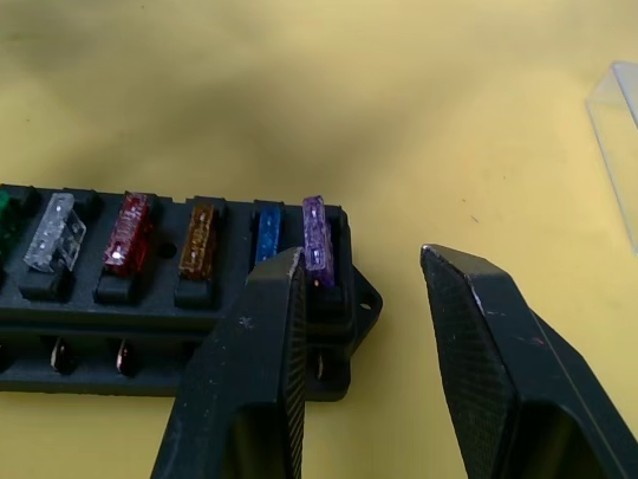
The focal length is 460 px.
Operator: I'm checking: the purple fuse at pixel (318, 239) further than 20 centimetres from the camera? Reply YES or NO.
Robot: NO
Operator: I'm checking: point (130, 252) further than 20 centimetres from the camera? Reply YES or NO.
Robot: NO
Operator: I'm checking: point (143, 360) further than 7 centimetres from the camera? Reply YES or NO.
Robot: YES
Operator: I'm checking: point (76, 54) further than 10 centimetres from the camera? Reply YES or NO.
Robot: YES
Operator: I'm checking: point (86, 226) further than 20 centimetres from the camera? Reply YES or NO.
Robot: NO
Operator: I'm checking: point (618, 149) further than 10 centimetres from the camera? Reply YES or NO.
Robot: YES
